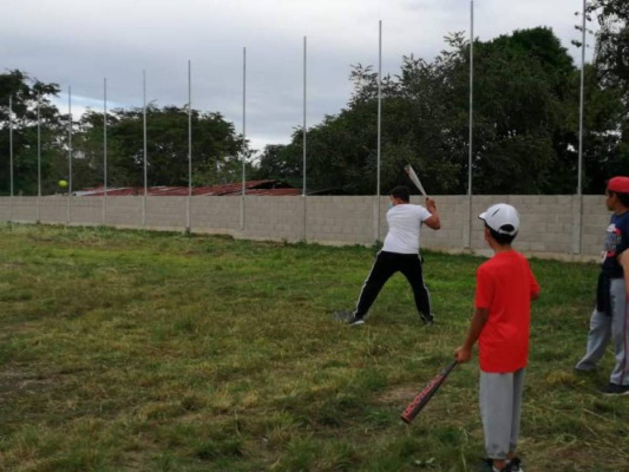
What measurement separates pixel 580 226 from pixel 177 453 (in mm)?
13718

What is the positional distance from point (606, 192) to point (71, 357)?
15.2ft

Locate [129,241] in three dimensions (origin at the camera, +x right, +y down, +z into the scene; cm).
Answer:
(-593, 18, 2283)

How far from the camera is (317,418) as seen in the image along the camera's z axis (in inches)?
178

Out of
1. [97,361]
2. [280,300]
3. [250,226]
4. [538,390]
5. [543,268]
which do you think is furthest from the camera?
[250,226]

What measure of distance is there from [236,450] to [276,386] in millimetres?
1273

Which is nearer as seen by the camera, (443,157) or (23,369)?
(23,369)

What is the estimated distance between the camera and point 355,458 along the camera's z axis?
12.7ft

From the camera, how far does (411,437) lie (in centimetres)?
415

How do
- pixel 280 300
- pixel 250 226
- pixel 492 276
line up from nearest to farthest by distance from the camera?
pixel 492 276, pixel 280 300, pixel 250 226

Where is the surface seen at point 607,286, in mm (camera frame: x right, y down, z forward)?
(2185, 378, 5320)

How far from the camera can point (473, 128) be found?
26500 mm

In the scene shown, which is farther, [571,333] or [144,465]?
[571,333]

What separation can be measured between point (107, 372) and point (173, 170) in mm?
43882

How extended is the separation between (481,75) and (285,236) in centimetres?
1066

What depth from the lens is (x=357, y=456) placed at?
3.90 meters

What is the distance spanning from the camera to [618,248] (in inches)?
200

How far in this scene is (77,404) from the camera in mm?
4914

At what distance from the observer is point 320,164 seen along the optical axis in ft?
95.4

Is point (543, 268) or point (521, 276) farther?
point (543, 268)

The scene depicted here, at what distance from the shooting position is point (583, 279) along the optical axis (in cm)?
1230

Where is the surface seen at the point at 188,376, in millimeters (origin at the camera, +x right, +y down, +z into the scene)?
(-981, 1093, 5531)

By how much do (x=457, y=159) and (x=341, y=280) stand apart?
1630 cm
